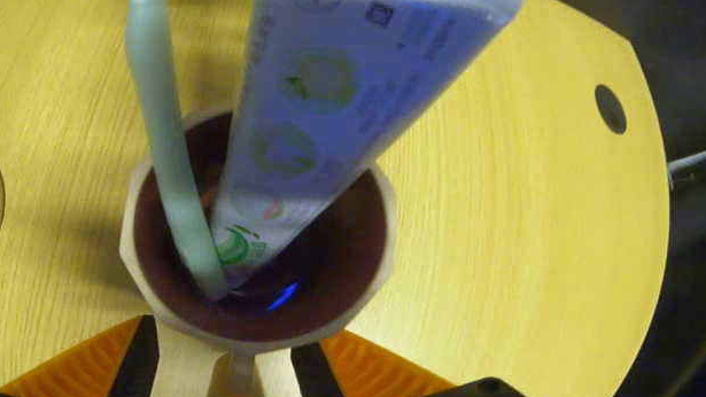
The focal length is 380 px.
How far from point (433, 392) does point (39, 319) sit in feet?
0.668

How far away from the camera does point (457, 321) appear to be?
0.223 metres

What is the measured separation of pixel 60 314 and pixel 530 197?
1.048 ft

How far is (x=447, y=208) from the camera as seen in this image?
0.231 m

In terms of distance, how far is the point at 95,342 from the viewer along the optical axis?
0.320 feet

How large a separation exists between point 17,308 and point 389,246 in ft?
0.678

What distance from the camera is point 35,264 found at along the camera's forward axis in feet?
0.483

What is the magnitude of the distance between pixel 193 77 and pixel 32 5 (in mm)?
162

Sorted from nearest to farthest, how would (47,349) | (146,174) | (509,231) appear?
(146,174) → (47,349) → (509,231)

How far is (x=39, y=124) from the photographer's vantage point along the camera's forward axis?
6.20 inches

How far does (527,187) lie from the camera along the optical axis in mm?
258

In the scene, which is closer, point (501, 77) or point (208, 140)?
point (208, 140)

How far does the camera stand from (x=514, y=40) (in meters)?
0.288

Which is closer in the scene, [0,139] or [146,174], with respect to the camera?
[146,174]

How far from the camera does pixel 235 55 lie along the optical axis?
20.9 cm

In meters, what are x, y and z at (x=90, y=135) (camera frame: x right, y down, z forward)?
(-0.149, -0.039, 0.169)

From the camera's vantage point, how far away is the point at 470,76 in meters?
0.259

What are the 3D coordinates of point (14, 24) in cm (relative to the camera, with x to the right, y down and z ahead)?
(-23.8, -14.6, 15.4)

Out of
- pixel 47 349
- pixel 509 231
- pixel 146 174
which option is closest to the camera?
pixel 146 174

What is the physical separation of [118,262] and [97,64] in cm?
14.3

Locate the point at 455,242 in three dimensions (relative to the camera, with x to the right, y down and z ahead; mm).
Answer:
(67, 32, 230)

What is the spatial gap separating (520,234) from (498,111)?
10.0 centimetres
